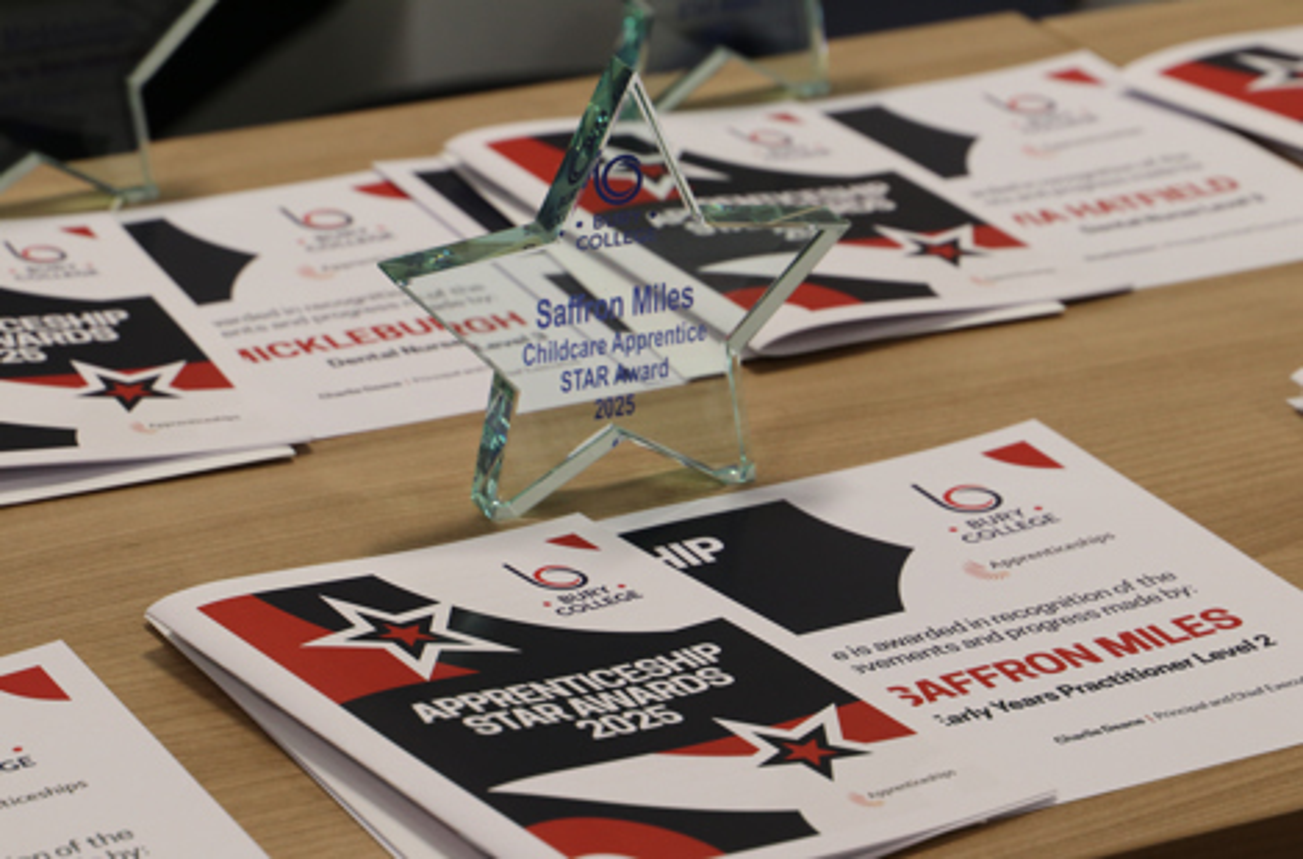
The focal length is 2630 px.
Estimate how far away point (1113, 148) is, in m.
1.147
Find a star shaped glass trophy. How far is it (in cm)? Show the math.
Position in the image: (614, 306)
Opposite edges: (481, 505), (691, 195)
Size in the image = √((691 − 481)² + (505 − 195)²) = 374 px
Real size ≈ 12.5 cm
Distance = focal length × real size / size in the image = 2630 × 12.5 / 374 = 87.9 cm
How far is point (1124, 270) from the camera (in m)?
1.041
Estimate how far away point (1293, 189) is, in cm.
110.8
